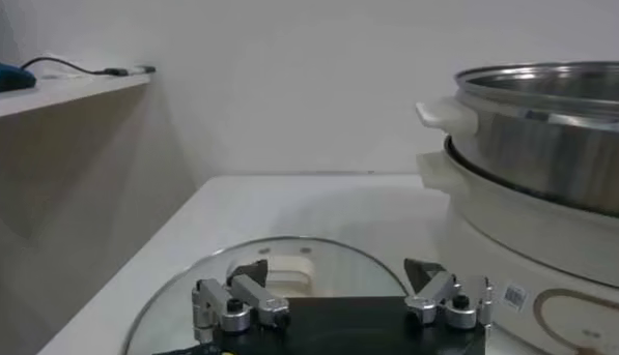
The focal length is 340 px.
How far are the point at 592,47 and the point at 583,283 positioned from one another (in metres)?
0.492

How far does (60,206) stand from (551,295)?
0.934 metres

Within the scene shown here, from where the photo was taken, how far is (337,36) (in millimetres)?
591

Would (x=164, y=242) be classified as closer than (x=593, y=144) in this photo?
No

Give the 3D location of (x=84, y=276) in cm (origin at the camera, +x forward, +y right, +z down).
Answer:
(87.5, -57.6, 25.5)

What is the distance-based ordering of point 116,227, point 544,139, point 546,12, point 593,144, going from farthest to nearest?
point 116,227
point 546,12
point 544,139
point 593,144

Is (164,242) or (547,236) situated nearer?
(547,236)

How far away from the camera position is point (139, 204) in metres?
0.769

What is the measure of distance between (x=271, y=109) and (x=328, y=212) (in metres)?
0.239

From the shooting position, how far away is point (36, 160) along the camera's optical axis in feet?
2.468

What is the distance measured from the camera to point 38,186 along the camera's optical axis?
779mm

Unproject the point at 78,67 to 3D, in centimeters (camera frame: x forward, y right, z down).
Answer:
(61.5, -41.0, -19.4)

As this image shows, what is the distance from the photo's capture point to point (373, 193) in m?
0.600

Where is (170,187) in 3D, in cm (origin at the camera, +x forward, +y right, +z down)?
(74.6, -30.1, 2.3)

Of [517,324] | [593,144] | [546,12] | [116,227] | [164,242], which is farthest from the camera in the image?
[116,227]

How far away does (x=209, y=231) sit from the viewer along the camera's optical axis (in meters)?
0.511

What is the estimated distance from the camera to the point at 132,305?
1.236ft

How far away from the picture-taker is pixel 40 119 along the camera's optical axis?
71.3 centimetres

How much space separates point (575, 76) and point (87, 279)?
1.084 meters

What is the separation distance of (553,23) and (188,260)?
663 millimetres

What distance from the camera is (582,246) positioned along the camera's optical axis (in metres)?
0.233

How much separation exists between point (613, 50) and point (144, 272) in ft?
2.562

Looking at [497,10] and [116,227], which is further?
[116,227]
